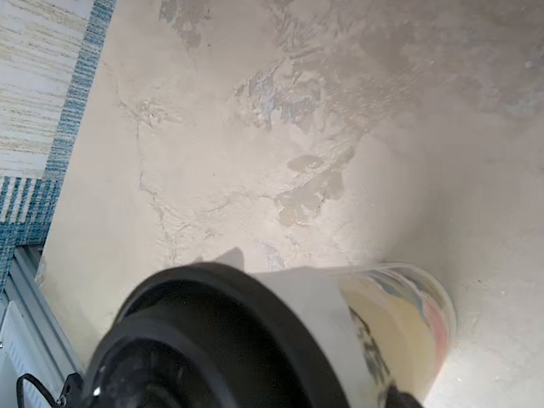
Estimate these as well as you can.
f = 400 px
is the camera less than 2 inches away from pixel <220, 392>
Write 1 for yes and 0 for no.
0
Say which is nearer to the lens: pixel <305, 119> or pixel <460, 31>.
Pixel <460, 31>.
What distance separates pixel <408, 42> from pixel <305, 119>? Use inches.
3.2 inches.
What depth would a depth sensor at the camera report for pixel <451, 367>? Use inches.
9.3 inches.
